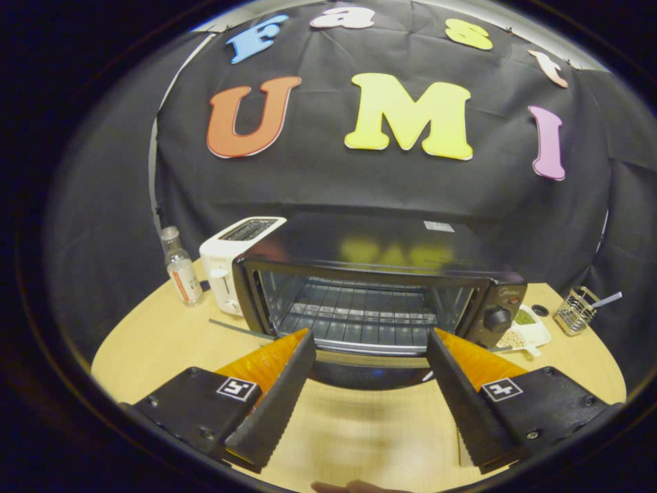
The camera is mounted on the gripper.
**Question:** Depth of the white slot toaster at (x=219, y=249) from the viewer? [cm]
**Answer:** 35 cm

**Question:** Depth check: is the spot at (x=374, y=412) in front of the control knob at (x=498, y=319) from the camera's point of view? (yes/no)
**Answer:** no

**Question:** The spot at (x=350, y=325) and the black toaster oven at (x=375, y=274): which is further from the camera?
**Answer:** the spot at (x=350, y=325)

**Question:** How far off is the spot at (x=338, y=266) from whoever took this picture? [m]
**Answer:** 0.21 m

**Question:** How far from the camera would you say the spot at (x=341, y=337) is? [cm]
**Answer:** 30 cm

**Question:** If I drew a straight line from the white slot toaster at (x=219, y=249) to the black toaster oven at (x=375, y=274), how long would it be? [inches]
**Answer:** 11 in

